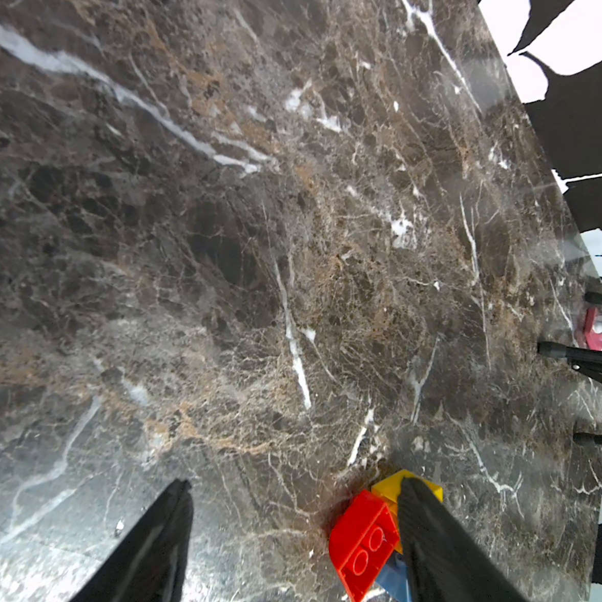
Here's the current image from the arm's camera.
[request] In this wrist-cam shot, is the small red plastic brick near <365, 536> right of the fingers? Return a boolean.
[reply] True
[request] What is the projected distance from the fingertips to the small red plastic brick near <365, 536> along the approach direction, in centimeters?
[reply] 6.4 cm
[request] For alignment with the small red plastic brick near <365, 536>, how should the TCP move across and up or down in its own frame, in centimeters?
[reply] Right: 4.6 cm / down: 12.9 cm
